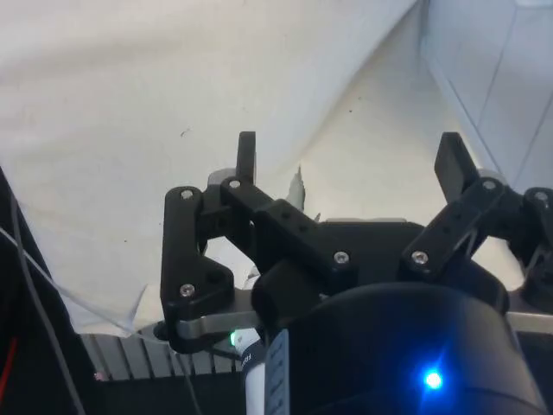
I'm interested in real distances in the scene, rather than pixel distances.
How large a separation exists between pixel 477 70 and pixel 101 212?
0.503m

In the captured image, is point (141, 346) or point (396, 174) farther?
point (141, 346)

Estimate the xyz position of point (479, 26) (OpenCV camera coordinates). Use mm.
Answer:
(162, -153, 426)

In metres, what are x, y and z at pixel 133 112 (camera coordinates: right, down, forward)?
(-0.166, -0.119, 0.606)

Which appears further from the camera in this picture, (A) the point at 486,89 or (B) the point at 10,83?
(B) the point at 10,83

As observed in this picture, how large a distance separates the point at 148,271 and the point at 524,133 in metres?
0.593

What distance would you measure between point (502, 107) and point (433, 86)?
0.219 meters

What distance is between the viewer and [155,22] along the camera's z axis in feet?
1.751

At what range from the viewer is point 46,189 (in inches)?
26.68

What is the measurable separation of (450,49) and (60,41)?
383 mm

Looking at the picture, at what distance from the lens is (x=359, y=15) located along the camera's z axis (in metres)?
0.536

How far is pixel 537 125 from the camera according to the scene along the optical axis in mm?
351

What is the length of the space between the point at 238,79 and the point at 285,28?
7.7cm

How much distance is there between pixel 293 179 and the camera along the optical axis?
2.255 ft

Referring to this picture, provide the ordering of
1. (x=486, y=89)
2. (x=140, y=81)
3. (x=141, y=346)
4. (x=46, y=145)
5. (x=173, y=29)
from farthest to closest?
(x=141, y=346) > (x=46, y=145) > (x=140, y=81) > (x=173, y=29) > (x=486, y=89)

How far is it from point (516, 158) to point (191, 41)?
34.2 cm

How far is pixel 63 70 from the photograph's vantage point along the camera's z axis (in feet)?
1.842

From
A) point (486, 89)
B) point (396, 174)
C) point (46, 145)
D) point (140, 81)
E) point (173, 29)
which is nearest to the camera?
point (486, 89)

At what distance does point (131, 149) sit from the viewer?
0.643 m

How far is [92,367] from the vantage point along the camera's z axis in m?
1.006

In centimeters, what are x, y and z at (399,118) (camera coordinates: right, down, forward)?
(14.7, -11.8, 63.7)

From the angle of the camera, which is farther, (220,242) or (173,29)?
(220,242)

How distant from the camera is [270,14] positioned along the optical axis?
1.759 ft
